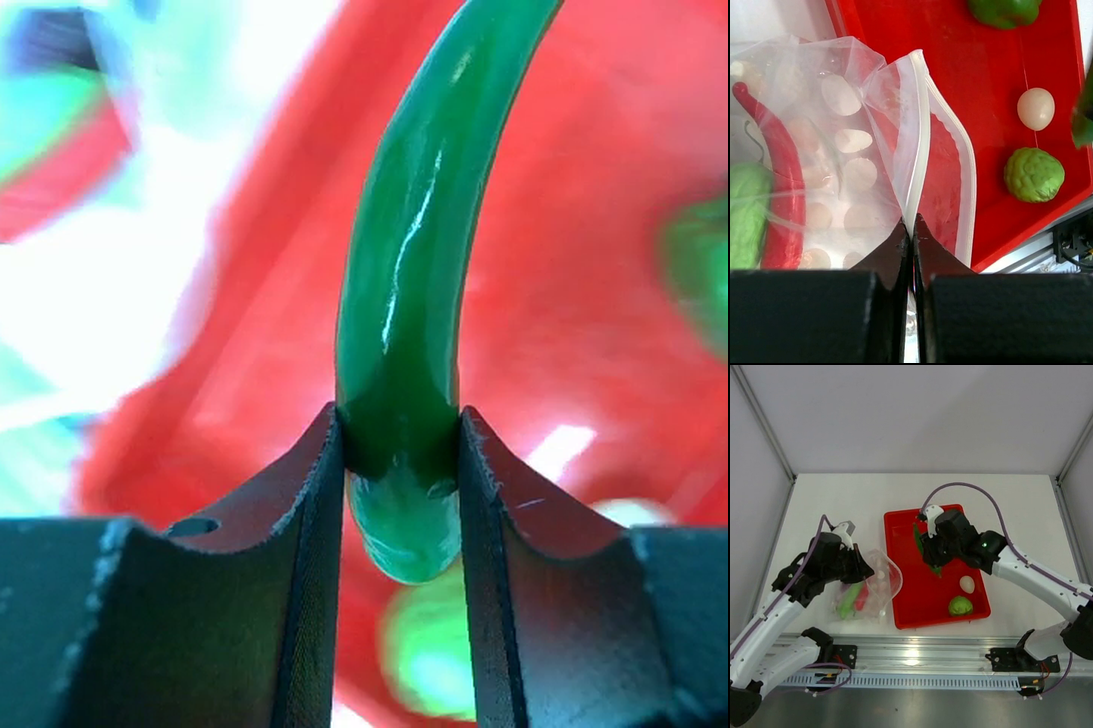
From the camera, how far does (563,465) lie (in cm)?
32.5

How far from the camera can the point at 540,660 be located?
0.198 ft

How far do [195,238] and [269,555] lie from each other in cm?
32.1

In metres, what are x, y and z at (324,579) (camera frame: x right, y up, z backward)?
(-0.006, -0.032, -0.089)

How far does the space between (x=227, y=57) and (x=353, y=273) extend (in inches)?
10.88

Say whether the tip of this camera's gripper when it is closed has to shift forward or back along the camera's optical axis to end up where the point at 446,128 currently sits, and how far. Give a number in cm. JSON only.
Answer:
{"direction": "back", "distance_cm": 3.8}

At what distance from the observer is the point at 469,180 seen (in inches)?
4.60

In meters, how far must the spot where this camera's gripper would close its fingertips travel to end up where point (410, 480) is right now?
0.02

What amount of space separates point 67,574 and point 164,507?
30.9 cm

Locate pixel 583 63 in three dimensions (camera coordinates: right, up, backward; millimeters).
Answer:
(116, 159, -301)

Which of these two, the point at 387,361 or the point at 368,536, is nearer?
the point at 387,361

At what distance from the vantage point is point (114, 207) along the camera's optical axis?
36.4cm

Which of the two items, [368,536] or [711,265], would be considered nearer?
[368,536]

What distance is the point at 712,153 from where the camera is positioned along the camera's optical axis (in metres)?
0.29

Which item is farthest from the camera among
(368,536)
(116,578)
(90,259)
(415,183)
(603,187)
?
(90,259)

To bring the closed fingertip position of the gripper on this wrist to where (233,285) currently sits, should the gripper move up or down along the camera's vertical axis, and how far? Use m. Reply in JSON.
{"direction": "up", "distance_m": 0.052}

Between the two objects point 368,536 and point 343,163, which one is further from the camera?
point 343,163

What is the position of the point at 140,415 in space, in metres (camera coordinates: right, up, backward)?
(-0.108, -0.024, -0.292)

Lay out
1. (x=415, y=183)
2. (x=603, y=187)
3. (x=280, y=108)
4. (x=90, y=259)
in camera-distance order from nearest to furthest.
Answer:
(x=415, y=183)
(x=280, y=108)
(x=603, y=187)
(x=90, y=259)

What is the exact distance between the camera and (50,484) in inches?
15.50

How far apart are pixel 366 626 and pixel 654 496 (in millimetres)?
175

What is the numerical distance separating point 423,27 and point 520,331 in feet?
0.54

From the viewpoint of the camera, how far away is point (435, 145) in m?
0.11

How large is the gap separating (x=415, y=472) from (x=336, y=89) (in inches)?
7.87

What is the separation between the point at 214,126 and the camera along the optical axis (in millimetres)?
346

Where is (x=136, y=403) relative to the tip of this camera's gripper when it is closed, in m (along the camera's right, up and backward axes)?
(-0.116, -0.005, -0.136)

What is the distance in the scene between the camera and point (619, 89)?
0.30m
